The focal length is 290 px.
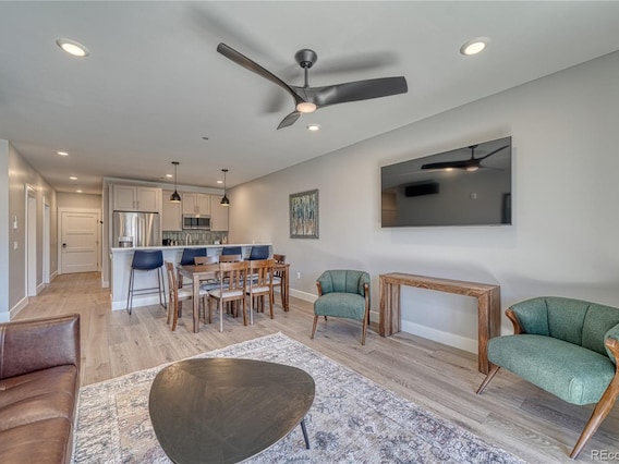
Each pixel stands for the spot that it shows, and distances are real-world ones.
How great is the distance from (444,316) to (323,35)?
2964 millimetres

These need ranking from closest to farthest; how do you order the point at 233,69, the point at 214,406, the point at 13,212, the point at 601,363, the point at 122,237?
the point at 214,406 → the point at 601,363 → the point at 233,69 → the point at 13,212 → the point at 122,237

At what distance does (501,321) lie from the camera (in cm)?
275

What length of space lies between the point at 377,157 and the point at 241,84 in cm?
209

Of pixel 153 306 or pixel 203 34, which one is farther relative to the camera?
pixel 153 306

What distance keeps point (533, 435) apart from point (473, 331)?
4.08 feet

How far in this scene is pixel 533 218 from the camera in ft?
8.44

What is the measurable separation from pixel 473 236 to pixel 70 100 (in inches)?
167

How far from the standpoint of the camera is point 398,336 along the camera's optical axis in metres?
3.47

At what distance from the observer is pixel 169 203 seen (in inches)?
295

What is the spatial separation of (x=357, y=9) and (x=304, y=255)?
160 inches

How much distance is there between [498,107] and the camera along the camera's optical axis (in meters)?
2.78

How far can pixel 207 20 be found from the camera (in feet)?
5.91

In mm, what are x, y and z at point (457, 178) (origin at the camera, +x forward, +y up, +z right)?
(2906, 543, 1492)

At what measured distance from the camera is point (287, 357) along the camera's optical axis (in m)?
2.86

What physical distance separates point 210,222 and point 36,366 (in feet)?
21.6

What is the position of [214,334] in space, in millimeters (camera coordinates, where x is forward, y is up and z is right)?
(3522, -1246, -1149)

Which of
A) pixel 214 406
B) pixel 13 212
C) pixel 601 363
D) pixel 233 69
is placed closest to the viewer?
pixel 214 406

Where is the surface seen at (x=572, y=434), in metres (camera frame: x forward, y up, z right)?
(1.80, -1.27, 1.65)

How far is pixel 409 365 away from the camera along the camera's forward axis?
272cm

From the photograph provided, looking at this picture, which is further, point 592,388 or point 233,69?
point 233,69

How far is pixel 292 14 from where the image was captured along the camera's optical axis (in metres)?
1.75

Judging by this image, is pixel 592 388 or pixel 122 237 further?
pixel 122 237
